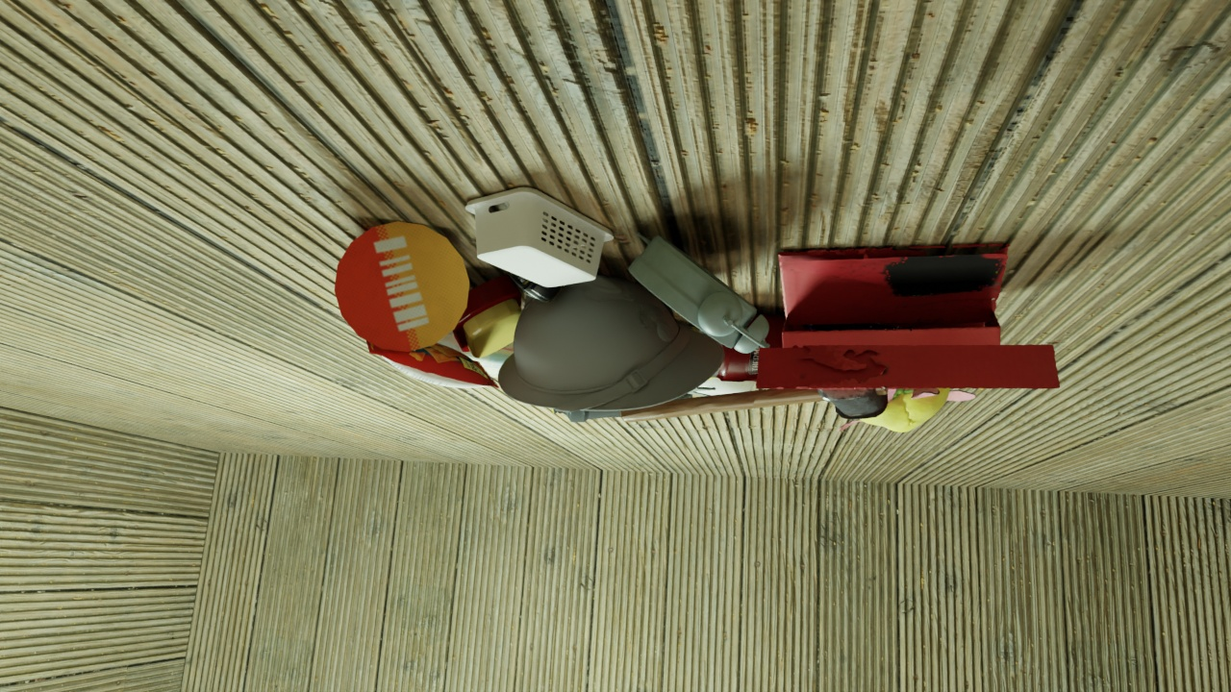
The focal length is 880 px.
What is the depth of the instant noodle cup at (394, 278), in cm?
89.9
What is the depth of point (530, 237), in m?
0.783
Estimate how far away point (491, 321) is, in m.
1.017
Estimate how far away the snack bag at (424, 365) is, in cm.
100.3
